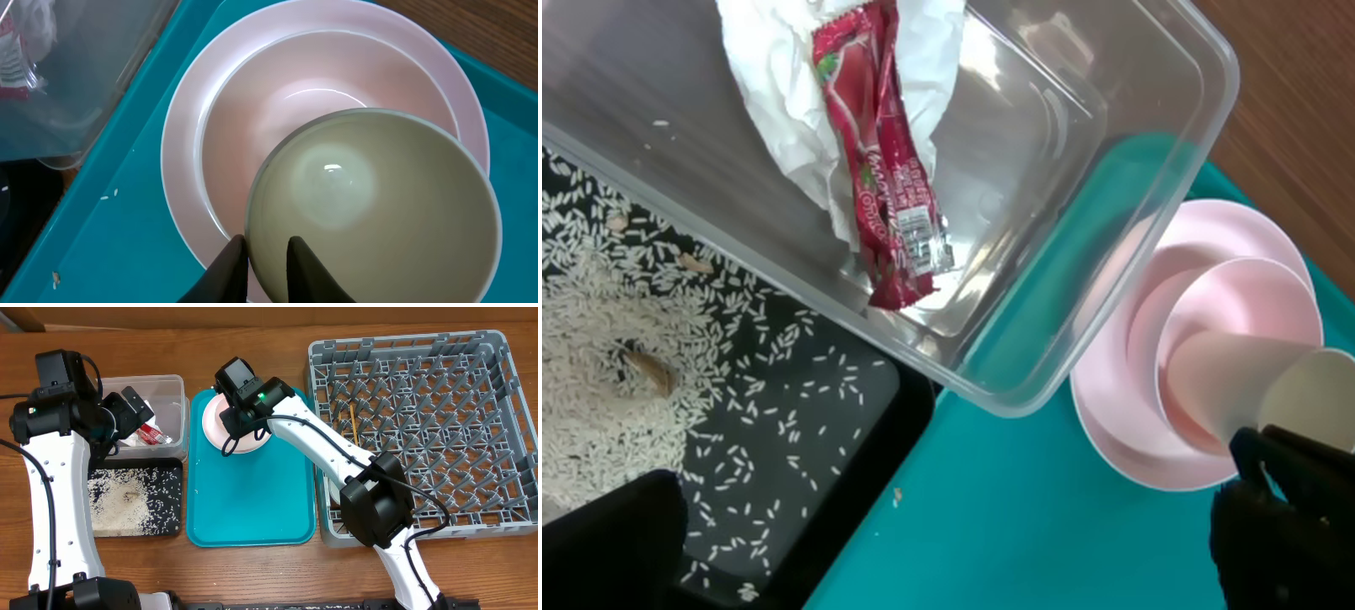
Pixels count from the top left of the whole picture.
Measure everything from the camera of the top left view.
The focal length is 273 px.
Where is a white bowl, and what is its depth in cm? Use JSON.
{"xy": [387, 193], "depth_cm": 13.3}
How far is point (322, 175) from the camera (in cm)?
14.5
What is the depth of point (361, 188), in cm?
14.0
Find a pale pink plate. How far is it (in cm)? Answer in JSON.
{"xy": [179, 193], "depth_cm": 16.9}
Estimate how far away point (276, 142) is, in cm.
17.8
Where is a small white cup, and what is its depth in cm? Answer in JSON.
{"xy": [369, 210], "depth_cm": 14.0}
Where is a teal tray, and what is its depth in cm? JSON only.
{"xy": [100, 244], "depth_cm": 19.3}
